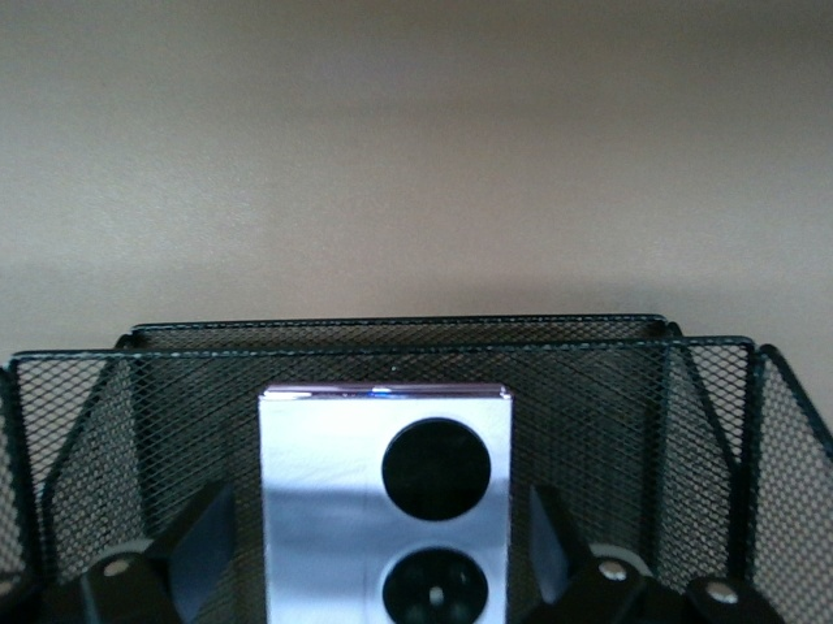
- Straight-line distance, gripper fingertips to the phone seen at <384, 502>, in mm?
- about 16mm
